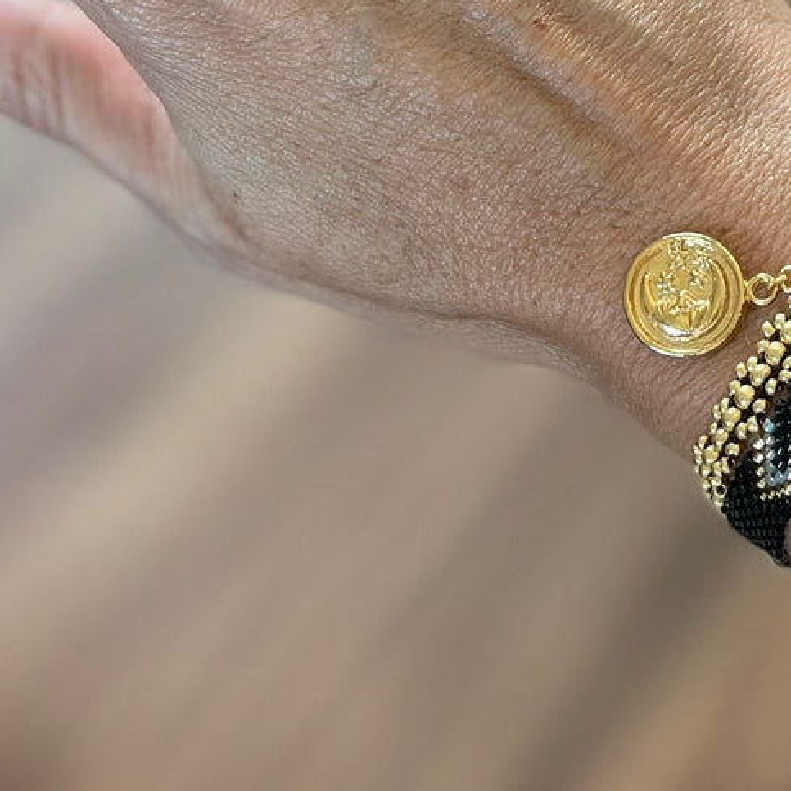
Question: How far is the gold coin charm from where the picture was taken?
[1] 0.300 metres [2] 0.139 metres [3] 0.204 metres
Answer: 1

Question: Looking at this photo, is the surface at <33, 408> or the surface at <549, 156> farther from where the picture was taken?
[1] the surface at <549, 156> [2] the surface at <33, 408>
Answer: 2

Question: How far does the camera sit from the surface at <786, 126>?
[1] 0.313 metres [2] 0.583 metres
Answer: 1

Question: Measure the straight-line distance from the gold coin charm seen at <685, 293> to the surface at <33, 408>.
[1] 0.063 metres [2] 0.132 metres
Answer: 2

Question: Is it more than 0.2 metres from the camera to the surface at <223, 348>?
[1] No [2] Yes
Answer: 2

